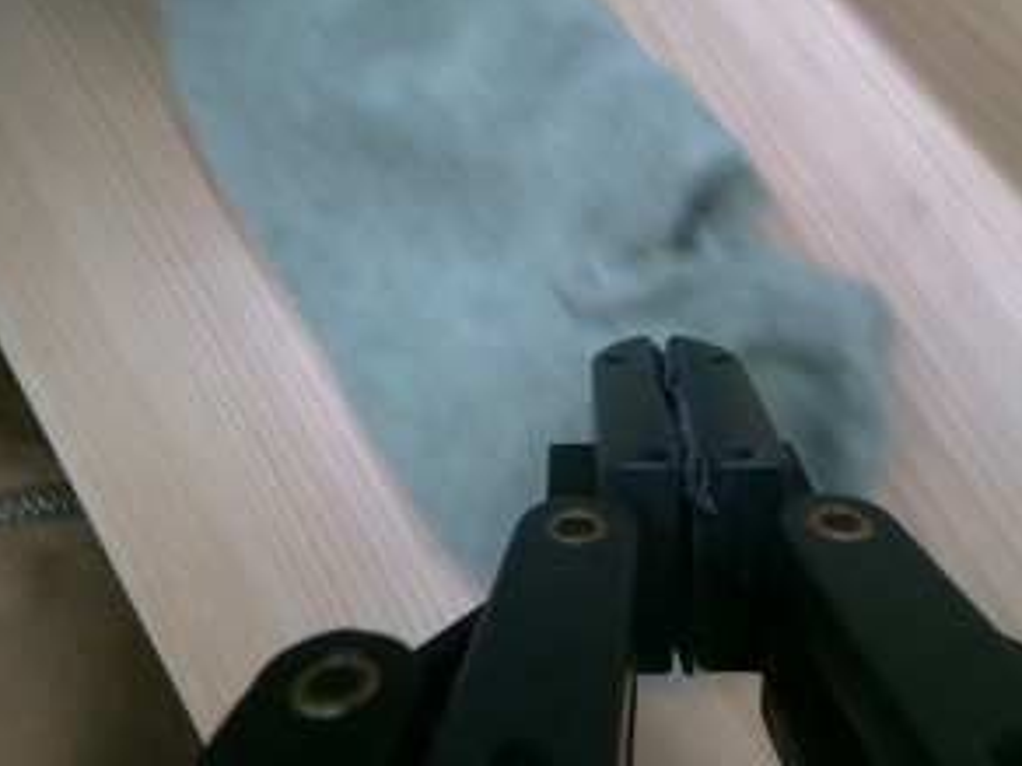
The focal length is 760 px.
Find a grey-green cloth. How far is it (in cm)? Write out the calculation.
Location: (495, 190)
Edges: (323, 341), (702, 115)
Size in pixels = sqrt((702 - 323)^2 + (341 - 115)^2) = 441 px
Physical size: about 8.4 cm
Depth = focal length * physical size / size in pixels = 760 * 8.4 / 441 = 14.5 cm
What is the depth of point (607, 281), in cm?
13.8
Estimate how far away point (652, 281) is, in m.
0.133
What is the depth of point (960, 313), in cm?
13.2
